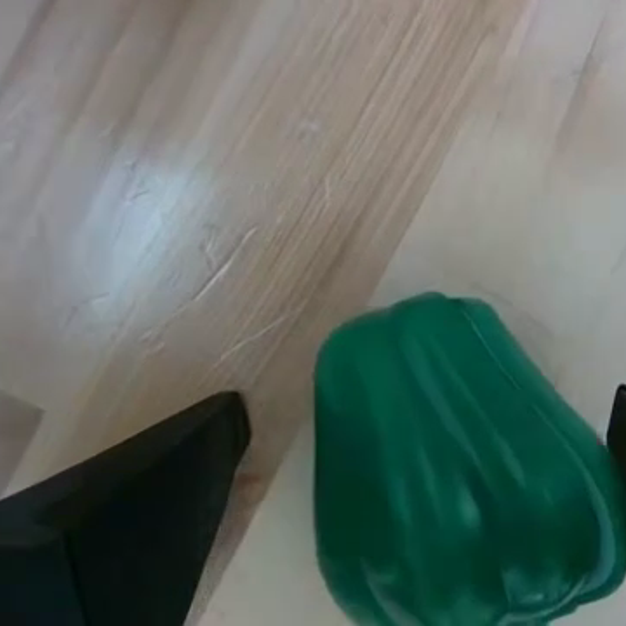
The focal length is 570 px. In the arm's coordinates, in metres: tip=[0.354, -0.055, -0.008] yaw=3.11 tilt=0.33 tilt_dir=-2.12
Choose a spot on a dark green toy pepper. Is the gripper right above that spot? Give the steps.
Dark green toy pepper: at (473, 459)
Spot straight below the gripper: (417, 416)
Offset right in the image ≈ 0.001 m
Offset up in the image ≈ 0.000 m
Image right, in the arm's axes = (cos(yaw), sin(yaw)) = (cos(3.11), sin(3.11)) = (-1.000, 0.032)
Image up, in the arm's axes = (-sin(yaw), cos(yaw)) = (-0.032, -1.000)
Move = offset right × image right + offset up × image up = 0.001 × (-1.000, 0.032) + 0.000 × (-0.032, -1.000) = (-0.001, 0.000) m
New position = tip + move = (0.354, -0.055) + (-0.001, 0.000) = (0.353, -0.055) m
Length of the move = √((-0.001)² + 0.000²) = 0.001 m
Lined up (within 0.02 m)? 0.001 < 0.02, so yes
